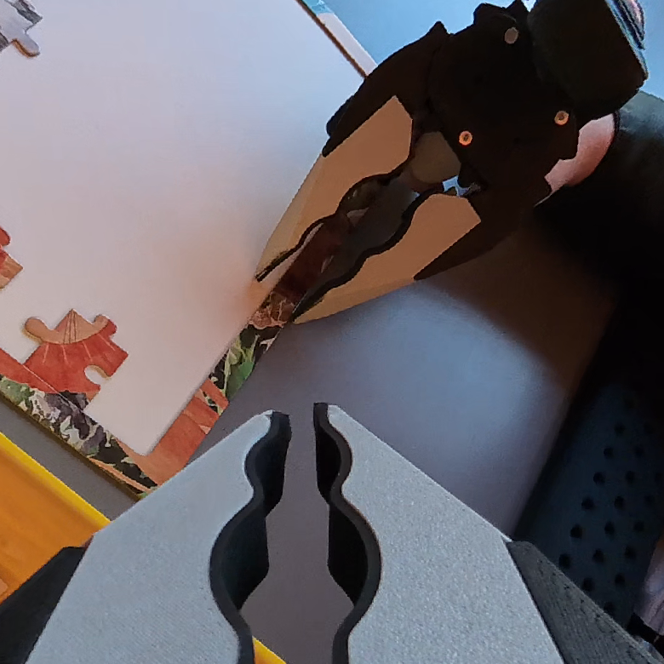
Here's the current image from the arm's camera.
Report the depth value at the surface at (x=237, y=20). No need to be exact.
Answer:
0.41 metres, roughly.
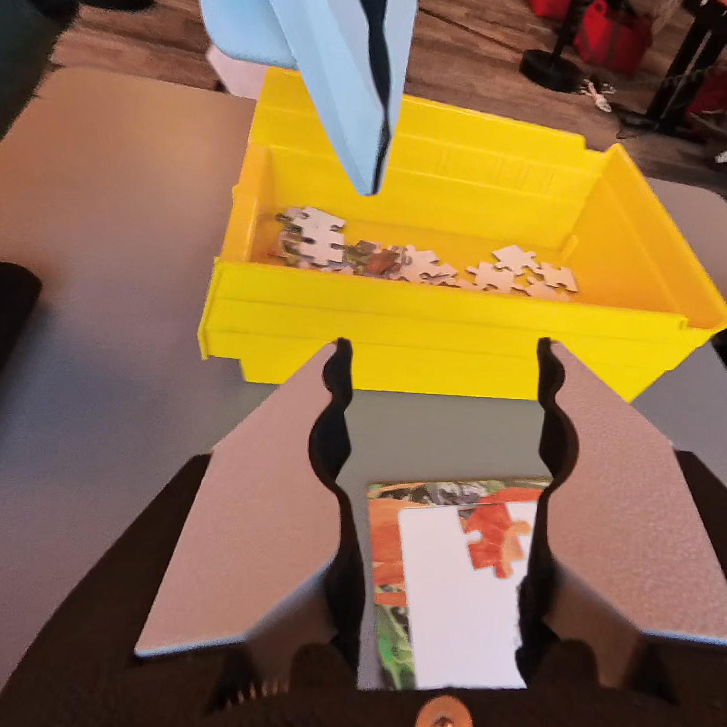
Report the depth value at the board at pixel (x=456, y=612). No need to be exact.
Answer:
0.24 metres, roughly.
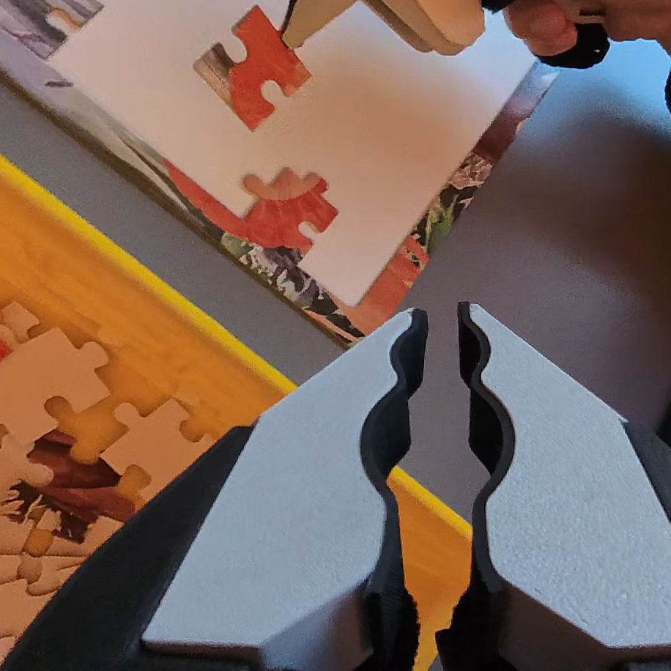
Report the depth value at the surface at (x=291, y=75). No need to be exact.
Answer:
0.29 metres, roughly.
